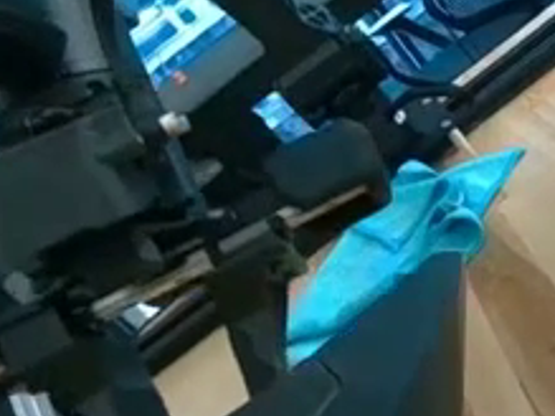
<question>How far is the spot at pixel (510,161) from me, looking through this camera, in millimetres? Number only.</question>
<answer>623</answer>
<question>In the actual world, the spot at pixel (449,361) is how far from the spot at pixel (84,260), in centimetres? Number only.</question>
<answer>22.3</answer>
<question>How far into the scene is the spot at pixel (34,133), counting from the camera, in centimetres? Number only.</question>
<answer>30.3</answer>
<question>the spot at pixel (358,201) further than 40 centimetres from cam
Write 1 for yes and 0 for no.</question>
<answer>0</answer>
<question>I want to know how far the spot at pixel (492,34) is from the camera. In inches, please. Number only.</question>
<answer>109.1</answer>
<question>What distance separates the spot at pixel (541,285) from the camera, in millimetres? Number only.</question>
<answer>465</answer>
